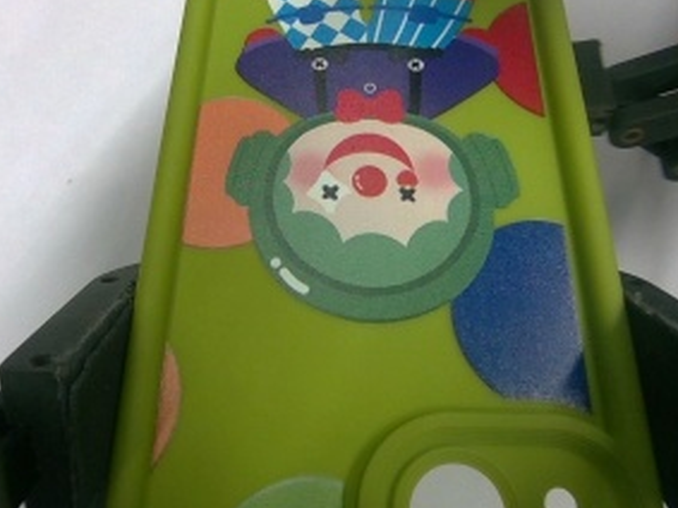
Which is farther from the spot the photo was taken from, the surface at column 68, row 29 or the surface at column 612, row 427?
The surface at column 68, row 29
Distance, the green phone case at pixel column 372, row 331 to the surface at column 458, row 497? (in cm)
Around 10.8 centimeters
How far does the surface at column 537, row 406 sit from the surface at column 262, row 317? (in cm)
Around 3.9 centimeters
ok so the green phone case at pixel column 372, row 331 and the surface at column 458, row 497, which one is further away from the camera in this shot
The surface at column 458, row 497
